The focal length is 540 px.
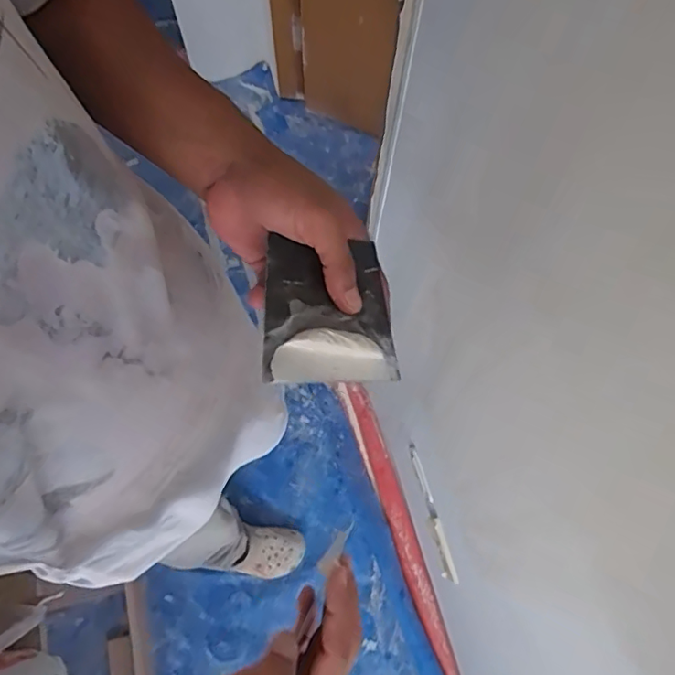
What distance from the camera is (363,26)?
1452mm

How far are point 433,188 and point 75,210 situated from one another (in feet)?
1.349

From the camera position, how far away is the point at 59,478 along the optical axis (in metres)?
0.328

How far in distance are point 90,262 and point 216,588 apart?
1258 millimetres

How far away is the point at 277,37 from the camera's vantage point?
1568mm

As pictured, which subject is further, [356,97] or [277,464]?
[356,97]

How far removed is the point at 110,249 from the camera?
308mm

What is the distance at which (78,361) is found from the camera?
1.003ft

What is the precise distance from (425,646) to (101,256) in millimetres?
1301

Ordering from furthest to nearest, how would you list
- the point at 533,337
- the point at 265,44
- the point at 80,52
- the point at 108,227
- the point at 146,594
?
the point at 265,44, the point at 146,594, the point at 533,337, the point at 80,52, the point at 108,227

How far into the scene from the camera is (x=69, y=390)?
0.306 meters

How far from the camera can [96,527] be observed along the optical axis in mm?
387

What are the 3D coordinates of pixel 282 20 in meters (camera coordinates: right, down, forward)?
(-0.158, -0.904, 1.531)

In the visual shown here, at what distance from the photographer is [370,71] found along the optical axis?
60.79 inches

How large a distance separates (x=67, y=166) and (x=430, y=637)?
1343mm

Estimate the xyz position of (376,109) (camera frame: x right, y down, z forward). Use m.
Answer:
(0.118, -0.695, 1.635)

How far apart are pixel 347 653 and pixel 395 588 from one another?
1.088 metres

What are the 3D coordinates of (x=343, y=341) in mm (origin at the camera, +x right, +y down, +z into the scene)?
(4, 3, 337)

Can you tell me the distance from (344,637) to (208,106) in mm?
351

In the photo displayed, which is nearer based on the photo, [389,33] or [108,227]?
[108,227]

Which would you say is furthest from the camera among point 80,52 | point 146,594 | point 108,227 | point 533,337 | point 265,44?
point 265,44

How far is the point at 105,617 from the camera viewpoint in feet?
4.324
